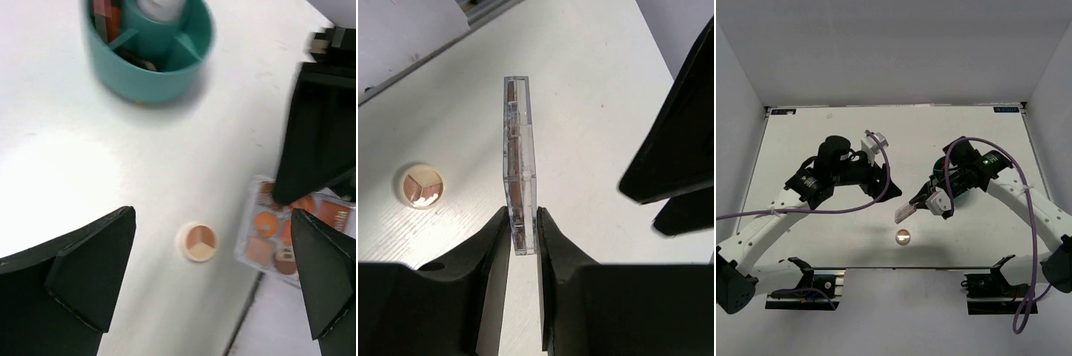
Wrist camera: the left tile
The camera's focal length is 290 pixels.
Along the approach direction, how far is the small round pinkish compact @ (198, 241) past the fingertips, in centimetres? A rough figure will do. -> About 9 centimetres.
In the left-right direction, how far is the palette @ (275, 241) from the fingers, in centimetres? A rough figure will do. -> Right 4 centimetres.
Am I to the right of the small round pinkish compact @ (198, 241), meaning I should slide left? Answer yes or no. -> Yes.
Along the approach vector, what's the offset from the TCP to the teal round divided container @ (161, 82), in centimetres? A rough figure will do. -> About 22 centimetres.
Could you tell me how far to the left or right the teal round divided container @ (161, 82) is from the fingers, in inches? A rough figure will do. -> Left 3 inches.
